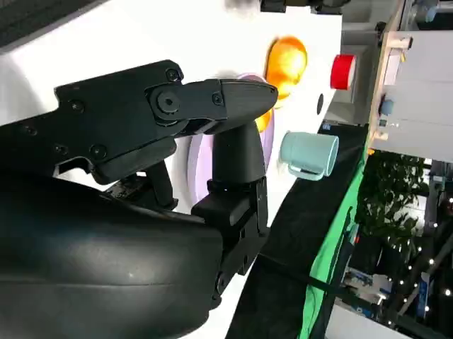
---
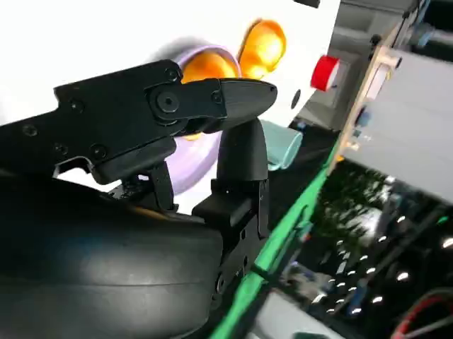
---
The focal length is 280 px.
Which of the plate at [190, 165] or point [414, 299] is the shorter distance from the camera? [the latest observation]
plate at [190, 165]

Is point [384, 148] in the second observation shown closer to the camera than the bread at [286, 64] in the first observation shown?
no

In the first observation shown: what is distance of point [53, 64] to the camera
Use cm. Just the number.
16.0

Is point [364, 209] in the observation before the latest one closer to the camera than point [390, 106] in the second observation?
no

